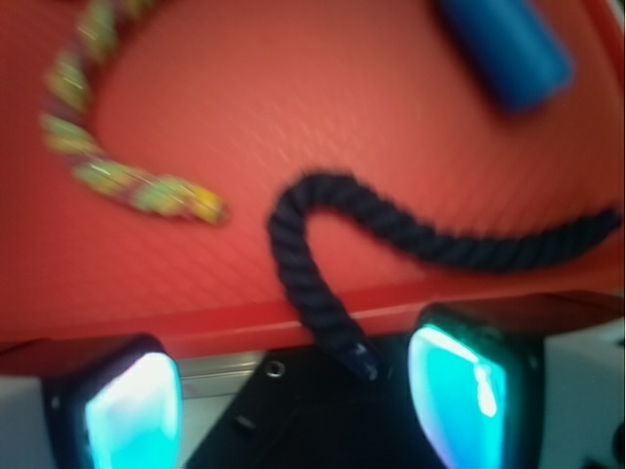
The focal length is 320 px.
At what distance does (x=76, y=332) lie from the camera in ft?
0.48

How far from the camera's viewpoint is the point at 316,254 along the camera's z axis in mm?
144

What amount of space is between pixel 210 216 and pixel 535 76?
14.6cm

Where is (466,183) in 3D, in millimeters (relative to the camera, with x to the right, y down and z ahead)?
(75, -25, 142)

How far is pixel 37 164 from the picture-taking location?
0.501 feet

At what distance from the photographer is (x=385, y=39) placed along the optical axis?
147 millimetres

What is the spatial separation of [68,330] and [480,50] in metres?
0.23

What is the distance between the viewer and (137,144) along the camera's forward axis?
0.15 m

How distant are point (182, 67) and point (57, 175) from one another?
8.1cm

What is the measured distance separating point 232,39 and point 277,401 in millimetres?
163

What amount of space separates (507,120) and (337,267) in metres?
0.10

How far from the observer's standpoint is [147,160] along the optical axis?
0.491 feet

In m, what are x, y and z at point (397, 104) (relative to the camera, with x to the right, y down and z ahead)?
(0.046, -0.062, 0.145)

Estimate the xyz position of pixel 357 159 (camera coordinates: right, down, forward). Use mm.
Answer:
(27, -36, 145)

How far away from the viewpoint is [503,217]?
0.14m

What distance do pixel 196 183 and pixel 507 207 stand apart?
5.56 inches

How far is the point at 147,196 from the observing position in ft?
0.46

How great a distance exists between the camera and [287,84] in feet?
0.49
